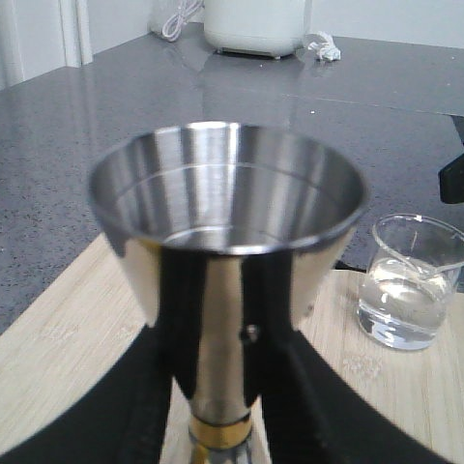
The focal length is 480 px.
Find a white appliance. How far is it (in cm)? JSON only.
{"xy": [256, 24], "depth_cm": 92.9}
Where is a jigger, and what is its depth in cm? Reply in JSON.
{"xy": [227, 280], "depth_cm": 6.7}
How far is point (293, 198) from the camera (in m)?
0.101
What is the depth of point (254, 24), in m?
0.930
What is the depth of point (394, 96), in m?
0.781
